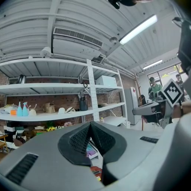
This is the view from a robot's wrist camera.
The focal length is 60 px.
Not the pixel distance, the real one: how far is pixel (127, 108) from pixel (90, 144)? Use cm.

Just about 193.9 cm.

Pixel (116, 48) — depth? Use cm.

The camera is 144.3 cm from pixel (116, 48).

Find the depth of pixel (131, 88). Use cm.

The depth is 211.5 cm.

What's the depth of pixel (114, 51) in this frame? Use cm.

The camera is 157.2 cm from pixel (114, 51).

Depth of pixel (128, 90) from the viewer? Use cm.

Roughly 216.9 cm from the viewpoint.

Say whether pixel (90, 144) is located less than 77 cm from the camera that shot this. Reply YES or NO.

NO

